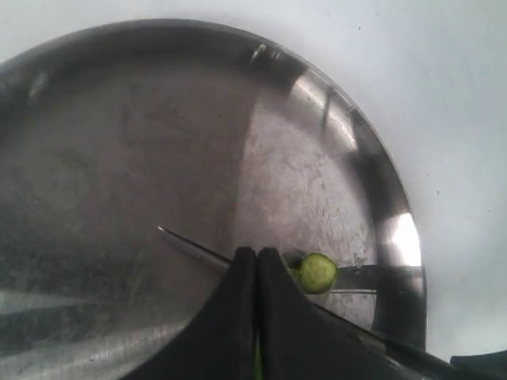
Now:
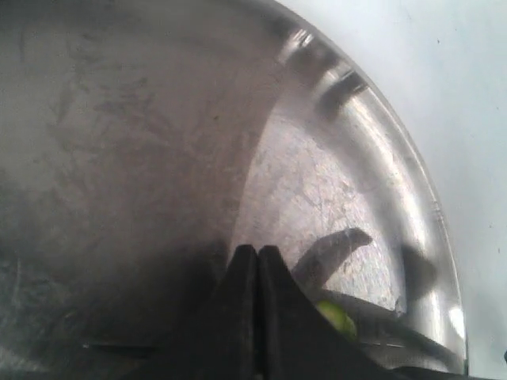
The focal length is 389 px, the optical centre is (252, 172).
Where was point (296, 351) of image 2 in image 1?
on the gripper
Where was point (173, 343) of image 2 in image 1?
on the gripper
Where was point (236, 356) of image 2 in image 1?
on the gripper
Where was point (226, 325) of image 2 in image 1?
on the gripper
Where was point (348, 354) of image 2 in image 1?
on the gripper
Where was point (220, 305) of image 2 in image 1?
on the gripper
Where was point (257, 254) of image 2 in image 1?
on the gripper
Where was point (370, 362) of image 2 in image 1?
on the gripper
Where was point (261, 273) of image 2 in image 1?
on the gripper
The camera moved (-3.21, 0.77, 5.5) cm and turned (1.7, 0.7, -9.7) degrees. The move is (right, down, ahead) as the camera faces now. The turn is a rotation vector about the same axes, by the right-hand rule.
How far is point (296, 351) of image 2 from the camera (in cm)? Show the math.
In image 1: it moves with the camera, so can't triangulate
Depth by eye ≈ 6.6 cm
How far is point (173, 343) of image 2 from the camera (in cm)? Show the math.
In image 1: it moves with the camera, so can't triangulate
Depth by eye ≈ 6.9 cm
